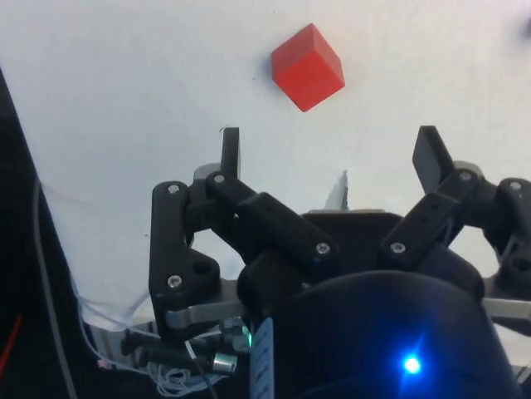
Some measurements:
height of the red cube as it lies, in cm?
5.3 cm
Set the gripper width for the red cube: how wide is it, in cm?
6.5 cm
